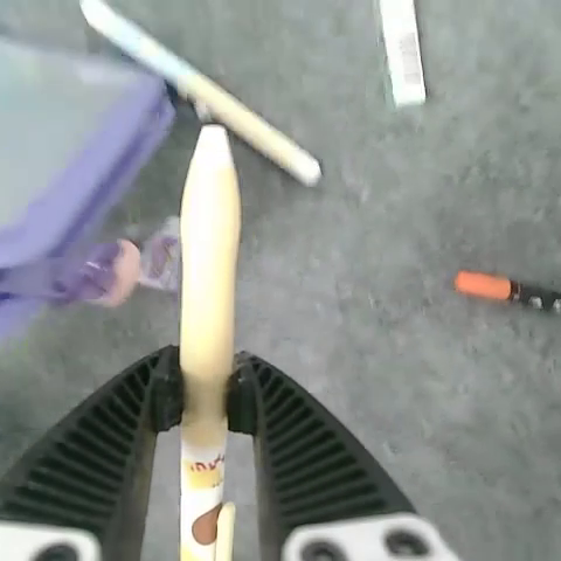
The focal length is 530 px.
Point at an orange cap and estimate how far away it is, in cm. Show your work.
Location: (482, 285)
Opposite edges: (456, 280), (511, 291)
Apparent size = √((511 - 456)² + (291 - 280)²) = 56 px
True size ≈ 2.9 cm
Depth = focal length · true size / apparent size = 530 · 2.9 / 56 = 27.4 cm
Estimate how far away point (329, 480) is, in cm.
8.9
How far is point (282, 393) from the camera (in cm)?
11.4
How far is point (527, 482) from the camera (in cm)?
27.7
